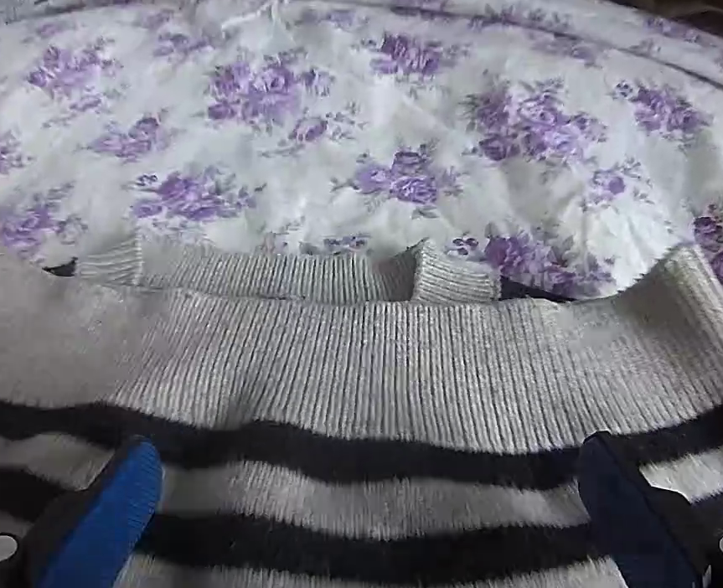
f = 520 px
<question>Measure the straight-line distance from the point at column 686, row 353 to the point at column 162, row 435. (in cm)</question>
<answer>16.3 centimeters</answer>
<question>Depth of the point at column 703, row 139 from the viewer in cm?</question>
<answer>23.7 centimeters</answer>
<question>In this picture, how far from the camera is the point at column 686, row 353 in cm?</question>
<answer>14.4 centimeters</answer>
<question>I'd like the distance from the camera to the point at column 308, row 547. (in cm)</question>
<answer>10.8 centimeters</answer>
<question>I want to know how far the point at column 162, row 435 is from the camera. (in cm)</question>
<answer>12.8 centimeters</answer>
